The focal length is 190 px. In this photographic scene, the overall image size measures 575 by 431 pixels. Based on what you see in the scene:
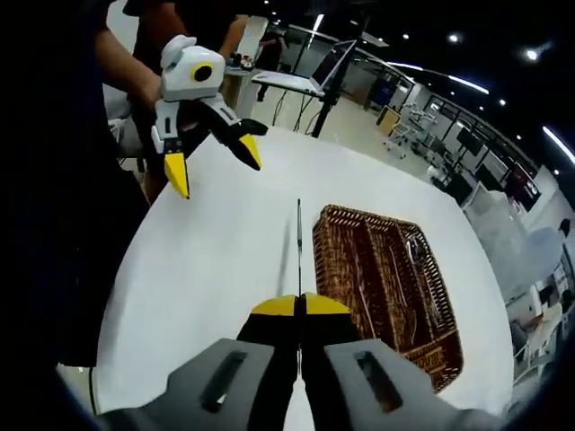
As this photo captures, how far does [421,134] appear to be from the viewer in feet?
12.968

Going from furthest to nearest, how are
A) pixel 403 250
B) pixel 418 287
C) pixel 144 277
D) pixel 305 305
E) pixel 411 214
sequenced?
1. pixel 411 214
2. pixel 403 250
3. pixel 418 287
4. pixel 144 277
5. pixel 305 305

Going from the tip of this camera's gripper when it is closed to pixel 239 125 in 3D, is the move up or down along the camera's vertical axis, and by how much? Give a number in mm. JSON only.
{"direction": "up", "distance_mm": 165}

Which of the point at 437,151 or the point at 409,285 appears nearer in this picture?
the point at 409,285

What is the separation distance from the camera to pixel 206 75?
16.2 cm

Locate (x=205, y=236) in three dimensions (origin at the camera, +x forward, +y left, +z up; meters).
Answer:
(0.260, 0.140, -0.042)

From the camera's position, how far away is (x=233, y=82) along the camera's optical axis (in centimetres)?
157.2

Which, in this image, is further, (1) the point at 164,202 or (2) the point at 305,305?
(1) the point at 164,202

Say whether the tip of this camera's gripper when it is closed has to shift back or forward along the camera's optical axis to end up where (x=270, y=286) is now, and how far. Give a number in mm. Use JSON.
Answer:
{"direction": "forward", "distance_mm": 114}

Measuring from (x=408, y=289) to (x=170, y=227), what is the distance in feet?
1.352

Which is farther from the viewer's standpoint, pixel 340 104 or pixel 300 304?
pixel 340 104

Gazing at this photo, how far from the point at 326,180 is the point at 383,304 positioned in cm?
32.4

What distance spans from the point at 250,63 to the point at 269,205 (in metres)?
2.009

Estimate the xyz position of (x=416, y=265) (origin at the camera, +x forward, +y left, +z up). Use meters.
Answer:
(0.333, -0.251, -0.120)

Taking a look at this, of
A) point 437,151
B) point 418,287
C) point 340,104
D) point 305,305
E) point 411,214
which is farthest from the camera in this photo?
point 340,104

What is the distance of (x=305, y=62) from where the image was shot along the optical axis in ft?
15.394

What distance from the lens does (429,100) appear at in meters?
4.401

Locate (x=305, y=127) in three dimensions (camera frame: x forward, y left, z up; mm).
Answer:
(2799, -113, 1276)

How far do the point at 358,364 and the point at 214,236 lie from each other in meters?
0.265

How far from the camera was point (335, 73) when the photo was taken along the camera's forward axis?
24.91 inches

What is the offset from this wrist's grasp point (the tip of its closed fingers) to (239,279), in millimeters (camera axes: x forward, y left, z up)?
(106, 90, -40)

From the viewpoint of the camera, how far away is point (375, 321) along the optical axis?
224mm

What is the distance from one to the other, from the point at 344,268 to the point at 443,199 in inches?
30.09

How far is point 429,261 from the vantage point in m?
0.314

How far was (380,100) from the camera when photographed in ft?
16.609

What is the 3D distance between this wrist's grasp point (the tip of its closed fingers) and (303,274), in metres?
0.148

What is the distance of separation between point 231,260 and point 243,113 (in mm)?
2346
